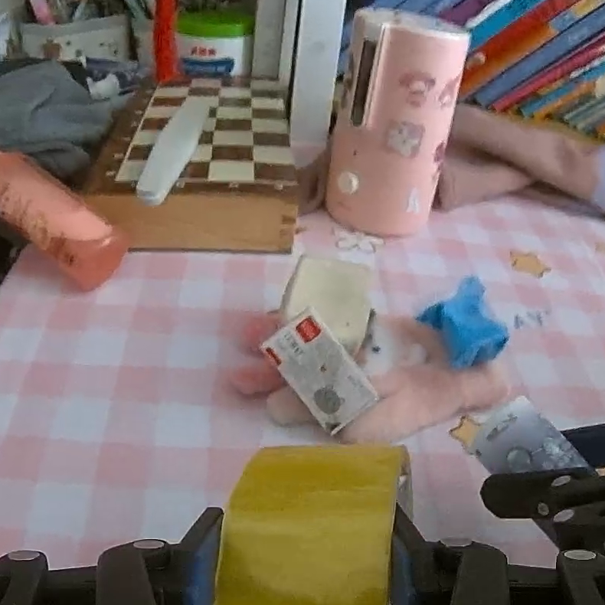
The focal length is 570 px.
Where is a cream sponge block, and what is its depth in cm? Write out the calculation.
Position in the image: (328, 300)
Edge pixels: (290, 278), (371, 315)
Span in the image = √((371 - 290)² + (315 - 278)²) = 89 px
Physical span ≈ 4.6 cm
Depth = focal length × physical span / span in the image = 570 × 4.6 / 89 = 29.5 cm
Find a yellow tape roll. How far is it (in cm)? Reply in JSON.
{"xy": [309, 557], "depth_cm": 11.9}
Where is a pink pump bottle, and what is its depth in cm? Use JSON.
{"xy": [37, 212], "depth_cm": 31.0}
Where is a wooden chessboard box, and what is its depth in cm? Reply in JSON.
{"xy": [205, 166], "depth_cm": 37.0}
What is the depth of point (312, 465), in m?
0.139
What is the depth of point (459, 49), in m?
0.324
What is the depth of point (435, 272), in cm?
39.2
